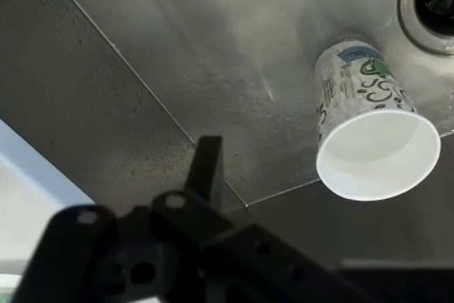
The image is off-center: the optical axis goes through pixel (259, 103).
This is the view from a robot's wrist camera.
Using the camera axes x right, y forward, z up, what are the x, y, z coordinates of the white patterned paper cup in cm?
(8.6, 35.4, -2.6)
